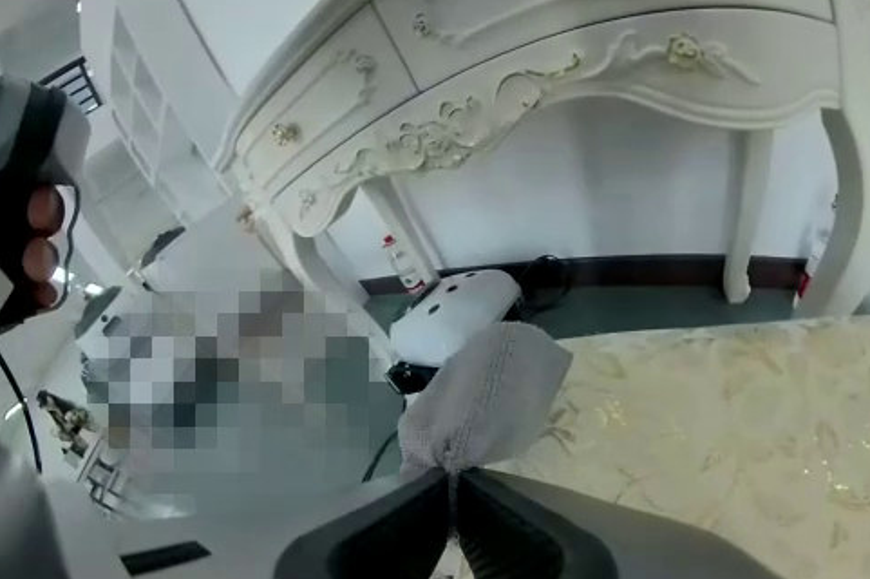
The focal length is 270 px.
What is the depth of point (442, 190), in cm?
79.5
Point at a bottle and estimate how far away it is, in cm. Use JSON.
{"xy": [404, 265], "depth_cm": 96.2}
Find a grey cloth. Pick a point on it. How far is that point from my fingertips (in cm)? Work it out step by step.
Where the fingertips would meet: at (443, 455), depth ≈ 10.7 cm
Grey cloth: at (483, 409), depth ≈ 11.6 cm
Forward = object depth - fingertip depth = 11.6 - 10.7 = 0.9 cm
Right of the fingertips ≈ 1.7 cm
Down from the fingertips ≈ -1.7 cm
Total distance = sqrt(forward^2 + right^2 + down^2) = sqrt(0.9^2 + 1.7^2 + (-1.7)^2) = 2.6 cm
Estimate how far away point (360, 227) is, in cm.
105.4
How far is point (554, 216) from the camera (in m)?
0.703
